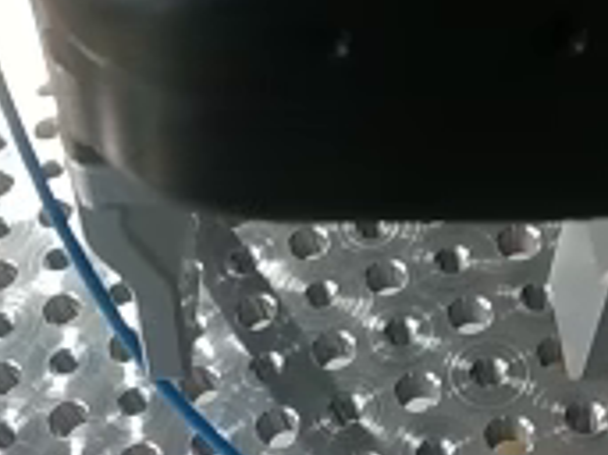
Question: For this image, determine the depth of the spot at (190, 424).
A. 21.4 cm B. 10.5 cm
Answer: A. 21.4 cm

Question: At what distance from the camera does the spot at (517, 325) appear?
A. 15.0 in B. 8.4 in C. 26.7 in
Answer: B. 8.4 in

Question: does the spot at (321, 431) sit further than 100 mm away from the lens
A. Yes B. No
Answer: A. Yes

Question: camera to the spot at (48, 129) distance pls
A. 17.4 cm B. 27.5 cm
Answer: B. 27.5 cm

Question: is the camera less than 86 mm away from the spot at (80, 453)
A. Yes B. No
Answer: B. No

